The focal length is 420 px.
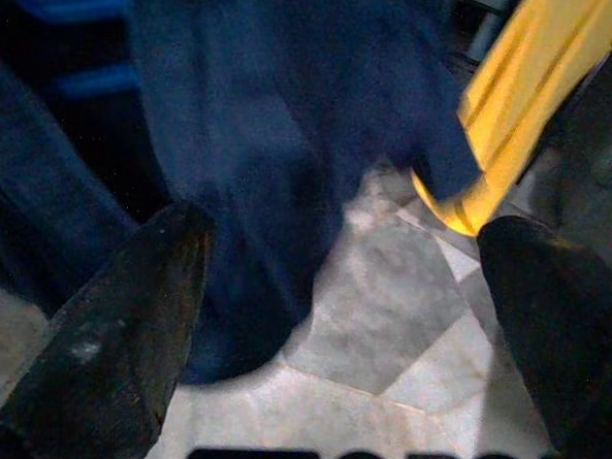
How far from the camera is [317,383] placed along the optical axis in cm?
76.5

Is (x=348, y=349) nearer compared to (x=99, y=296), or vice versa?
(x=99, y=296)

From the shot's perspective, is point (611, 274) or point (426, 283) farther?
point (426, 283)

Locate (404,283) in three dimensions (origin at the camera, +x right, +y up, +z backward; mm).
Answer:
(217, -119, -933)

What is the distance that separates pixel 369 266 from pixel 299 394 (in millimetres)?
326

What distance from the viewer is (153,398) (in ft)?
0.231

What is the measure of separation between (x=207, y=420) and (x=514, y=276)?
2.342 ft

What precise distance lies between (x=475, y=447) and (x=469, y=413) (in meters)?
0.057

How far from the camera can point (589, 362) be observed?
0.208ft

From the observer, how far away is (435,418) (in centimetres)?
76.3

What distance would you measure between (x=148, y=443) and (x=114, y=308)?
1.09 inches

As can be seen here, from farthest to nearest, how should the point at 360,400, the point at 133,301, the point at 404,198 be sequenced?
the point at 404,198 → the point at 360,400 → the point at 133,301

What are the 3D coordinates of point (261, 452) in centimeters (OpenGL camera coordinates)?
(-0.6, -2.9, -5.6)

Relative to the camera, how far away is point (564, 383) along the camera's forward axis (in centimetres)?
7.0

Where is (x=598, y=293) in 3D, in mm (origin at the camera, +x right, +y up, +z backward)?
(45, -10, -64)

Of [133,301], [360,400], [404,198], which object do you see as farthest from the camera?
[404,198]

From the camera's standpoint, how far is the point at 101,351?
5.7cm

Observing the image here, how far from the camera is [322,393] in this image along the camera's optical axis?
75.5 cm

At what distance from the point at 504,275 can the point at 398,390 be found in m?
0.761

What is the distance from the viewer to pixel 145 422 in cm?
7.0

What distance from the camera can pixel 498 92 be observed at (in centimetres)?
63.9

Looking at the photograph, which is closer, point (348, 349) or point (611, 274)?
point (611, 274)

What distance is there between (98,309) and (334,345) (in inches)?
30.94
